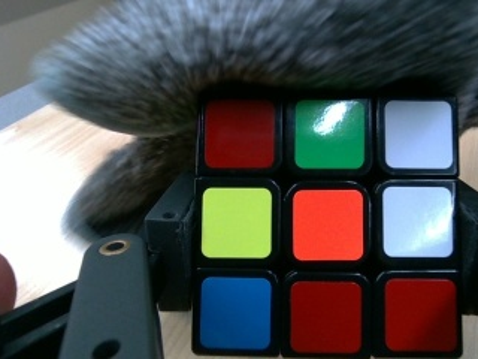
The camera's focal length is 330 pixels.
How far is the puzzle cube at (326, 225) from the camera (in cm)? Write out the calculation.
Physical size ≈ 6.2 cm
Edge pixels: (199, 225), (456, 225)
Size in the image = 456 - 199 = 257 px
Distance = focal length * physical size / size in the image = 330 * 6.2 / 257 = 8.0 cm
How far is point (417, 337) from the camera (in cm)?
7.6
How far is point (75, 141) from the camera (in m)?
0.374
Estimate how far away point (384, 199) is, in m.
0.077
